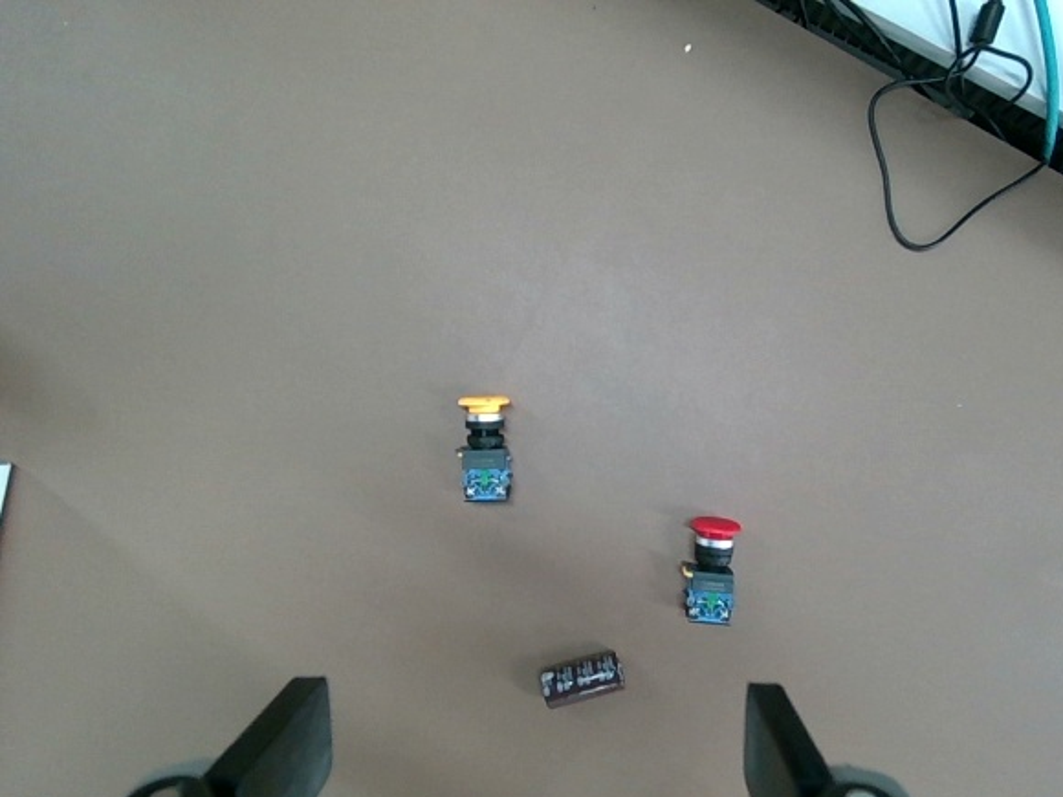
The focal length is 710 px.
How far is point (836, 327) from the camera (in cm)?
55.7
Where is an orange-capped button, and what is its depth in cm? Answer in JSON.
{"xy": [482, 449], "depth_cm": 53.6}
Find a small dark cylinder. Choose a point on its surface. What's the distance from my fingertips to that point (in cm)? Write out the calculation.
Where the fingertips would meet: at (544, 700), depth ≈ 16.4 cm
Small dark cylinder: at (581, 678), depth ≈ 54.2 cm
Forward = object depth - fingertip depth = 54.2 - 16.4 = 37.8 cm
Right of the fingertips ≈ 0.4 cm
Down from the fingertips ≈ 12.1 cm
Total distance = sqrt(forward^2 + right^2 + down^2) = sqrt(37.8^2 + 0.4^2 + 12.1^2) = 39.7 cm
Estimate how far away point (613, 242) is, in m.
0.557
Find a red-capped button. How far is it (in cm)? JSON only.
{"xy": [712, 570], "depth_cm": 53.9}
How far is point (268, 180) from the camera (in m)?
0.557
